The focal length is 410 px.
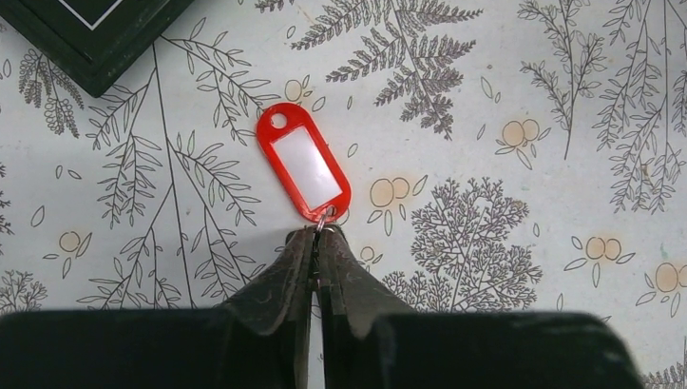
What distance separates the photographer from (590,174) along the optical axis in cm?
17.6

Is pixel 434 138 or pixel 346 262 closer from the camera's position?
pixel 346 262

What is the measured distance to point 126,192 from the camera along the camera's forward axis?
147mm

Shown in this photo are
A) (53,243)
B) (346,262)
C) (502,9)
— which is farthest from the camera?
(502,9)

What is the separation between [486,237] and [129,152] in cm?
14.3

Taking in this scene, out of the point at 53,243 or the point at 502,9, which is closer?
the point at 53,243

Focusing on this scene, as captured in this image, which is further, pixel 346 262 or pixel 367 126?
pixel 367 126

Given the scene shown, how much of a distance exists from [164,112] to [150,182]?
26 mm

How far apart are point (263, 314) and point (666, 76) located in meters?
0.20

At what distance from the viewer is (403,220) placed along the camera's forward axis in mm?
164

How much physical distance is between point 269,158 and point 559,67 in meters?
0.12

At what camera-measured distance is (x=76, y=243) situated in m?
0.14

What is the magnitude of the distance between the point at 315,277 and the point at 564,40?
145 mm

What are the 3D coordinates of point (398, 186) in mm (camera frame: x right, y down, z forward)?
(22, -3, 163)

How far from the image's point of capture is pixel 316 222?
0.16m

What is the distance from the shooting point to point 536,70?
6.70 inches

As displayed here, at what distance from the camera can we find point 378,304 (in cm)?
8.1

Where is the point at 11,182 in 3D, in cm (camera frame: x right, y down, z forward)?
(-12.0, -0.4, 14.1)

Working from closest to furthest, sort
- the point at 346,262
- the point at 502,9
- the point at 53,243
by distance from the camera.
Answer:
the point at 346,262
the point at 53,243
the point at 502,9

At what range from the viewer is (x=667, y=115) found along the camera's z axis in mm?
180

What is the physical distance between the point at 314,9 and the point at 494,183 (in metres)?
0.10

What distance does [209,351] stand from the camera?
1.22 inches

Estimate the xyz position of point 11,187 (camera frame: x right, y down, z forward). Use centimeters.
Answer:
(-12.0, -0.2, 14.1)
